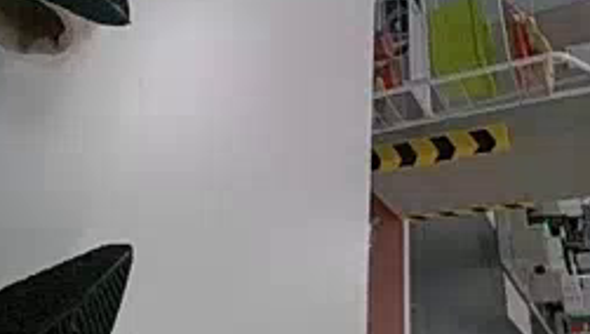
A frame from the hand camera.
Work out how far the spot at pixel (584, 55) is from the camera's viewpoint.
A. 7.2 ft
B. 50.8 ft
C. 13.8 ft
D. 26.5 ft
A.
camera distance: the spot at pixel (426, 278) less than the spot at pixel (224, 163)?
A. Yes
B. No
B.
Checking: how far is the spot at pixel (490, 191) from my camera right now?
A. 16.7 ft
B. 8.9 ft
B.
How far away does the spot at pixel (278, 111) sit from the point where this was shot?
A. 1.6 ft
B. 13.2 ft
C. 6.5 ft
D. 3.2 ft
A.
dist the spot at pixel (224, 163) to the spot at pixel (386, 128)?
A. 5.7 ft
B. 2.8 ft
C. 4.0 ft
D. 2.0 ft
A.
